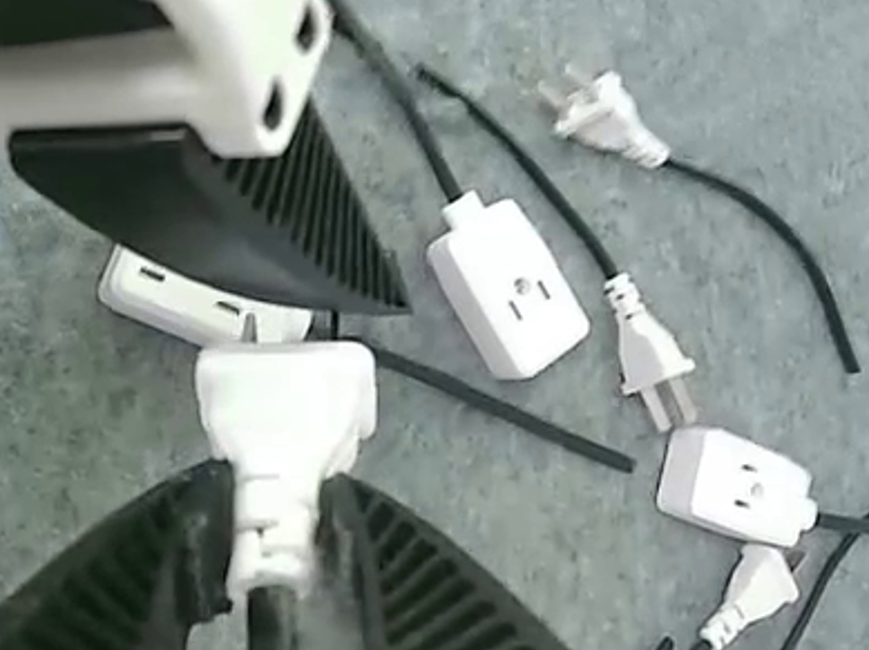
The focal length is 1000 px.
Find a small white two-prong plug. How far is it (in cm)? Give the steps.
Location: (597, 115)
Edge pixels: (579, 140), (634, 102)
Size in the image = sqrt((634 - 579)**2 + (140 - 102)**2) = 67 px
Real size ~ 2.1 cm
Depth = focal length * real size / size in the image = 1000 * 2.1 / 67 = 31.3 cm
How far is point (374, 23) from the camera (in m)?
0.31
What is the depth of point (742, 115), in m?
0.37
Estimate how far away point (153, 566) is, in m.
0.11
